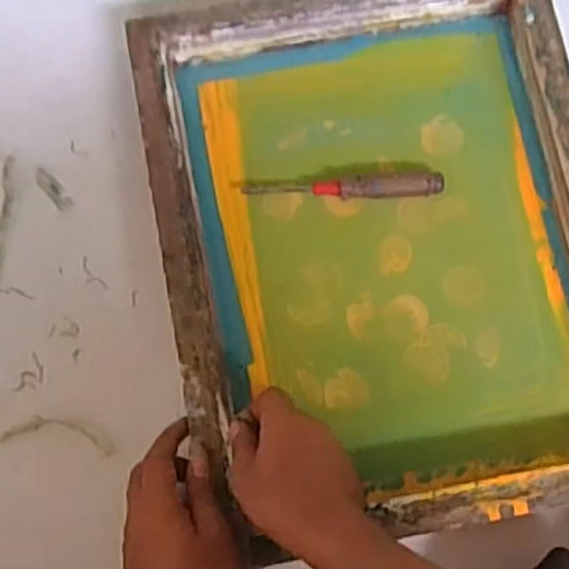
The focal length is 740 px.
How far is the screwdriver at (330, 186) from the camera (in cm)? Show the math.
Opposite edges: (243, 193), (444, 182)
Real span parallel to the image plane ≈ 17.3 cm
Span in the image = √((444 − 243)² + (193 − 182)²) = 201 px
Distance = focal length × real span / span in the image = 740 × 17.3 / 201 = 63.7 cm
